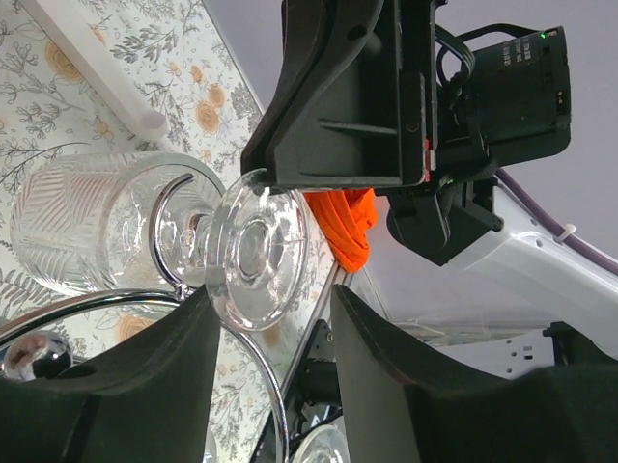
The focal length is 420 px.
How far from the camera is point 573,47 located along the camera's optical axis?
20.94 inches

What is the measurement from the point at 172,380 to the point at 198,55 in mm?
531

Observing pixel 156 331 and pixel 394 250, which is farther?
pixel 394 250

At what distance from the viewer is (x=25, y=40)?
1.117 feet

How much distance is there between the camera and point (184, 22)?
51.6 cm

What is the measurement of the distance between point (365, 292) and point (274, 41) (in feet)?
1.650

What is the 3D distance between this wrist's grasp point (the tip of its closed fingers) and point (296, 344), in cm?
50.3

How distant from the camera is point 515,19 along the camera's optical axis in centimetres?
53.2

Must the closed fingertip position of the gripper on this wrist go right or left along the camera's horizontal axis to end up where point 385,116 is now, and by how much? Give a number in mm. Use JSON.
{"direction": "right", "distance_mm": 46}

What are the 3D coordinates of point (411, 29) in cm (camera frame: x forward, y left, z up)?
(20.2, -4.9, 9.7)

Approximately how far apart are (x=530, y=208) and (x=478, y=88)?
13.4 centimetres

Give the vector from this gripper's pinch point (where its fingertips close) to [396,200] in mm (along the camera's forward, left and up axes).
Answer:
(146, -72, 42)

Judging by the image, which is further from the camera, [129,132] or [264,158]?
[129,132]

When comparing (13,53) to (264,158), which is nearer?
(264,158)

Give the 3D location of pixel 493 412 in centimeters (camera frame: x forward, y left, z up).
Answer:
(4.4, -1.9, -1.9)

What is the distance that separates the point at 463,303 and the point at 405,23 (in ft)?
2.449

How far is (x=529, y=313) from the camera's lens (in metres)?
0.824

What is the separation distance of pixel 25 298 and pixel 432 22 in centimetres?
33.9

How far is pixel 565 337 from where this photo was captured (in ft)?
1.417

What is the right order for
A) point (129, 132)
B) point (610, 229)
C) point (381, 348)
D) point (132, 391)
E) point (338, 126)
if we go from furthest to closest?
1. point (610, 229)
2. point (129, 132)
3. point (338, 126)
4. point (381, 348)
5. point (132, 391)

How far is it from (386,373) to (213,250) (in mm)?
70

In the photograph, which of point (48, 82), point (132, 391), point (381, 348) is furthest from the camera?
point (48, 82)

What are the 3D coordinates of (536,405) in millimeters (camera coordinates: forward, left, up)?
(37, -20, -15)

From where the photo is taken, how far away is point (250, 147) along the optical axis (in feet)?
0.462

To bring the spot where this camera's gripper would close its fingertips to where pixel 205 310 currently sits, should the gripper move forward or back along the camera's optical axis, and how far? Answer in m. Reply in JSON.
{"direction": "back", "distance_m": 0.033}

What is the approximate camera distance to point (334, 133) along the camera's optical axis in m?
0.167

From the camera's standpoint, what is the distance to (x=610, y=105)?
559 mm
